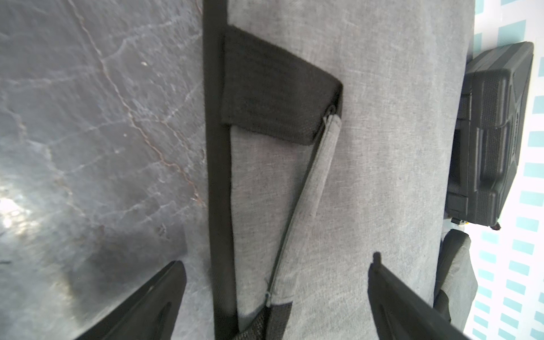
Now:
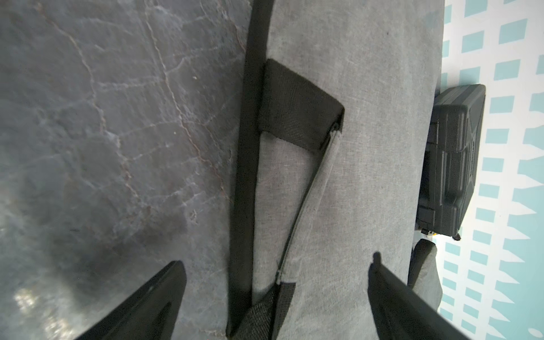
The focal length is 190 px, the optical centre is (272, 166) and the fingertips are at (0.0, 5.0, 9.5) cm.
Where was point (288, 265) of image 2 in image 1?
[279, 284]
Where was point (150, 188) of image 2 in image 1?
[100, 204]
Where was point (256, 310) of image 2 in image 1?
[242, 338]
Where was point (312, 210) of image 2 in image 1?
[307, 216]
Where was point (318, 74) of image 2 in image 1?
[303, 43]
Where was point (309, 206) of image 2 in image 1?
[303, 212]
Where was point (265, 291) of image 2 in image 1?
[253, 315]
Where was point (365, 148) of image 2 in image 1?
[375, 133]
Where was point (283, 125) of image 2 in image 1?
[256, 115]
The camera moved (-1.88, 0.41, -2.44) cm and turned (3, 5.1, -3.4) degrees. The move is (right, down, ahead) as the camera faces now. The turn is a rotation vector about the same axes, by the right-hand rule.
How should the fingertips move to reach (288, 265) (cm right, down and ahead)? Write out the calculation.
Match in image 1: (279, 284)
Lens distortion: small
Corrected for the turn = (279, 284) rotated by (-3, -5.1, 3.4) degrees = (254, 298)
Parallax in x = 254 - 288 = -34 px
Pixels from centre = 254 - 272 = -18 px
Depth = (focal length · move right - pixels from centre · move ahead) / parallax = (190 · (-1.88) - (-18) · (-2.44)) / (-34) = (-357.2 - 43.92) / (-34) = -401.12 / (-34) = 11.8 cm
Right of the camera ≈ 1.0 cm
Down from the camera ≈ 5.8 cm
Offset = (right, down, depth) - fingertips = (1.0, 5.8, 11.8) - (0.0, 5.0, 9.5) = (1.0, 0.8, 2.3) cm
Would closing now pinch that exact spot? no
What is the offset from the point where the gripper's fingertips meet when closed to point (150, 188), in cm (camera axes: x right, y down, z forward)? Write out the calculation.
Match in image 1: (100, 204)
Lens distortion: small
Corrected for the turn = (100, 204) rotated by (-3, -5.1, 3.4) degrees = (62, 207)
Parallax in x = 62 - 150 = -88 px
Pixels from centre = 62 - 272 = -210 px
Depth = (focal length · move right - pixels from centre · move ahead) / parallax = (190 · (-1.88) - (-210) · (-2.44)) / (-88) = (-357.2 - 512.4) / (-88) = -869.6 / (-88) = 9.9 cm
Right of the camera = (x - centre x) · depth / focal length = (150 - 272) · 9.9 / 190 = -6.4 cm
Down from the camera = (y - centre y) · depth / focal length = (188 - 166) · 9.9 / 190 = 1.1 cm
Offset = (right, down, depth) - fingertips = (-6.4, 1.1, 9.9) - (0.0, 5.0, 9.5) = (-6.4, -3.9, 0.4) cm
Would closing now pinch that exact spot? no
